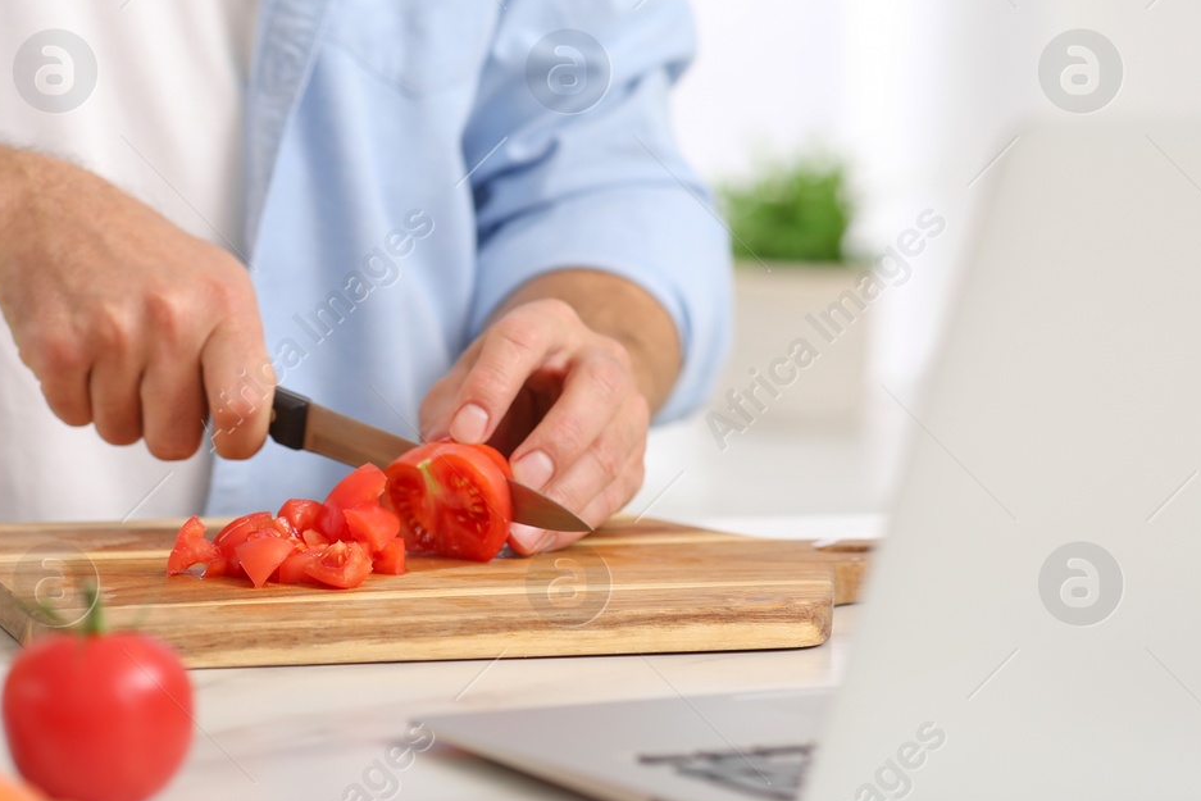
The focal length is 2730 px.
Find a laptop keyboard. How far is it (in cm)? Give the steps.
Pixel: (746, 769)
Edges: (636, 759), (804, 773)
Size in the image = √((804 − 636)² + (773 − 759)²) = 169 px
True size ≈ 4.3 cm
Depth = focal length × true size / size in the image = 2730 × 4.3 / 169 = 69.5 cm
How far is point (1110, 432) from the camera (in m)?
0.602
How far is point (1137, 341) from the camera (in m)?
0.595
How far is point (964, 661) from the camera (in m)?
0.613
